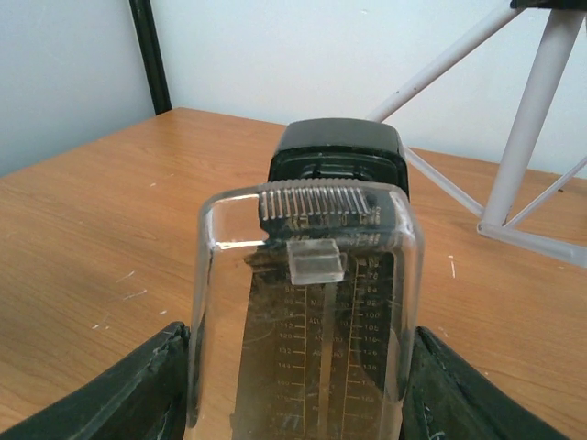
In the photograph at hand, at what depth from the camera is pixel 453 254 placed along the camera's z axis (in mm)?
364

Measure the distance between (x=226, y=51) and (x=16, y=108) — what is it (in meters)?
0.370

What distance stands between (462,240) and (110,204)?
16.65 inches

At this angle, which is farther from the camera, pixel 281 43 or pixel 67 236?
pixel 281 43

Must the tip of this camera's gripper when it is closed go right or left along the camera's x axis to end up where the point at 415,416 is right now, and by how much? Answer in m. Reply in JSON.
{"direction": "right", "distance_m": 0.020}

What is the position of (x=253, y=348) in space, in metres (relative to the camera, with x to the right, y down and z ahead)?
(-0.008, 0.027, 0.073)

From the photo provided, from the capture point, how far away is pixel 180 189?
1.597ft

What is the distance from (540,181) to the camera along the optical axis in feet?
1.602

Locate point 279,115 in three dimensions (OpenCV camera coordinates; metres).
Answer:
(-0.027, -0.199, 0.693)

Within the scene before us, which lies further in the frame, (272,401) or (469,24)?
(469,24)

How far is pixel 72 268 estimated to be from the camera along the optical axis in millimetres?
356

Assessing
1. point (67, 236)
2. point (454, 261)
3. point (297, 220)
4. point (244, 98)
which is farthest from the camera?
point (244, 98)

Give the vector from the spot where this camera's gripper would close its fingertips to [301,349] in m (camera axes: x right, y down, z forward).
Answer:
(0.000, -0.006, -0.022)

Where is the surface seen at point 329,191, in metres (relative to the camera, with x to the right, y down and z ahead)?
(0.007, -0.005, 0.072)

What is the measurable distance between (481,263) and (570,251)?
0.155 metres

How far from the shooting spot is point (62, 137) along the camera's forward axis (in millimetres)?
667

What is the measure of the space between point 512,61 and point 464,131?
109 millimetres

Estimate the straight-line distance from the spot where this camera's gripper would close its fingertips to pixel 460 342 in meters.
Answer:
0.232

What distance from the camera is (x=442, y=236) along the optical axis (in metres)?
0.391

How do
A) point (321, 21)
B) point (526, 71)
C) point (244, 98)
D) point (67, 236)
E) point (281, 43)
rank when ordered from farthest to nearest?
1. point (244, 98)
2. point (281, 43)
3. point (321, 21)
4. point (526, 71)
5. point (67, 236)

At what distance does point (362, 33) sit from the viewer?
0.544 metres

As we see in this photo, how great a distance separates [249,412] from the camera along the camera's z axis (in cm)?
7.8

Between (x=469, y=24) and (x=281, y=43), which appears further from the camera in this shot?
(x=281, y=43)

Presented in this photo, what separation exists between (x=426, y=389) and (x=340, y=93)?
1.975 feet

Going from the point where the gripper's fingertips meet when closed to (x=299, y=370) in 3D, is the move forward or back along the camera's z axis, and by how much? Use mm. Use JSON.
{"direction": "back", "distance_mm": 21}

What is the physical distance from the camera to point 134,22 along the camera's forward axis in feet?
2.384

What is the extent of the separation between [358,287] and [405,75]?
55.2 centimetres
